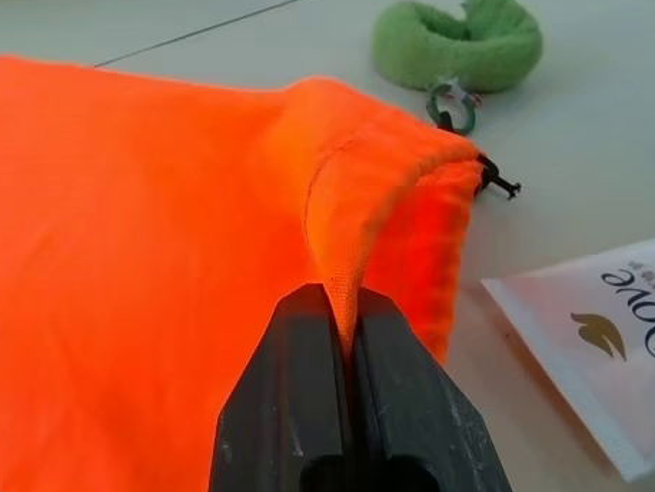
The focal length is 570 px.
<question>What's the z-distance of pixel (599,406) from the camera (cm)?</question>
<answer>13.2</answer>
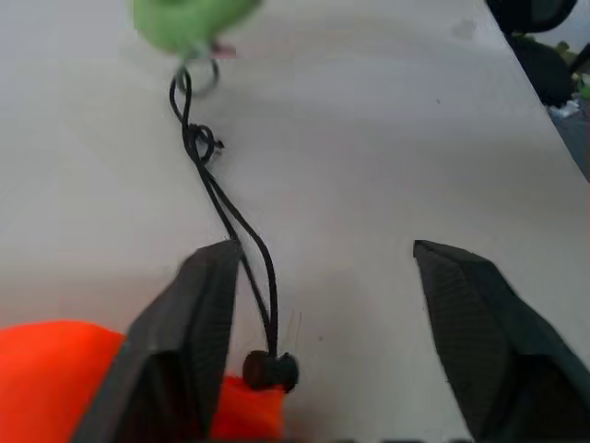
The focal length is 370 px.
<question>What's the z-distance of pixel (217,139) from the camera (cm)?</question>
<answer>16.6</answer>
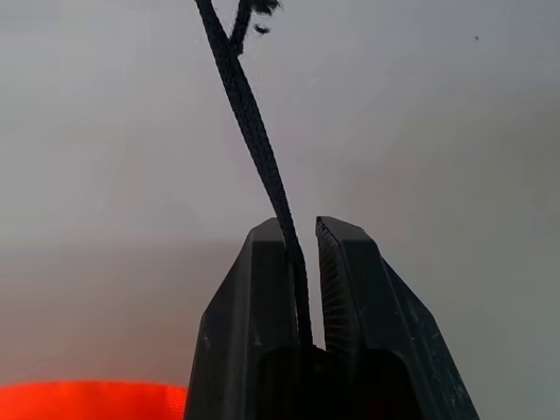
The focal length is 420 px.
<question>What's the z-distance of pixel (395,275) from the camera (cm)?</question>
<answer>7.2</answer>
